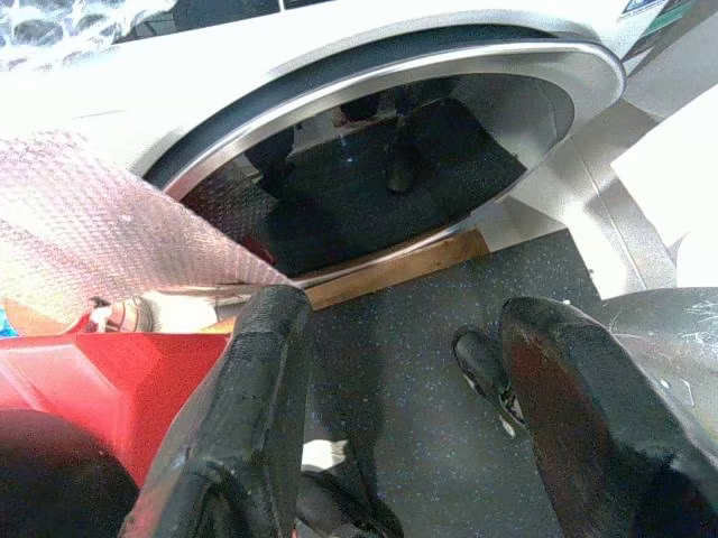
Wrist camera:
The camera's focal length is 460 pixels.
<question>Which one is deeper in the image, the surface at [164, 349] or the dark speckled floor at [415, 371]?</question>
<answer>I'd go with the dark speckled floor at [415, 371].</answer>
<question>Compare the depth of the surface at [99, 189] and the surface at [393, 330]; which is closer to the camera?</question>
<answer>The surface at [99, 189], I think.</answer>
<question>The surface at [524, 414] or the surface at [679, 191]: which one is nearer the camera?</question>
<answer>The surface at [524, 414] is closer to the camera.</answer>
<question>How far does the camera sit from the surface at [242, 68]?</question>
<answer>The surface at [242, 68] sits about 23.3 cm away.</answer>
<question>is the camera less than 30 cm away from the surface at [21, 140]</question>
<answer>yes</answer>
